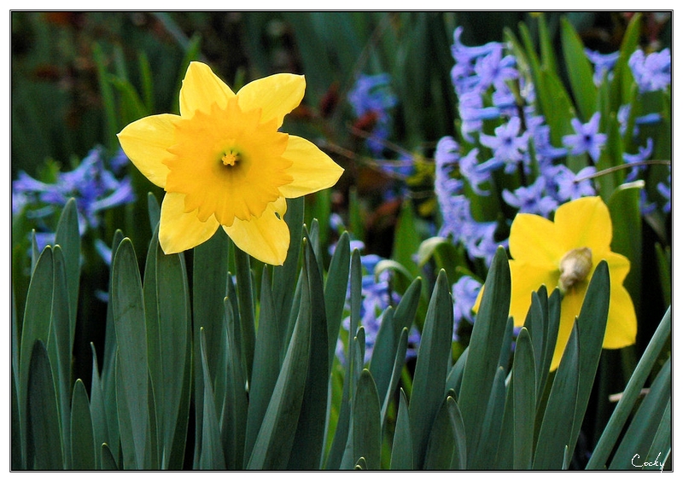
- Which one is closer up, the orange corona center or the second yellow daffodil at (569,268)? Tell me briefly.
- The orange corona center is nearer.
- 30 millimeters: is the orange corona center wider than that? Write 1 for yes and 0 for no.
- 1
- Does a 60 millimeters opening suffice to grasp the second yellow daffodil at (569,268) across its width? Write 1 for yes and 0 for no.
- 0
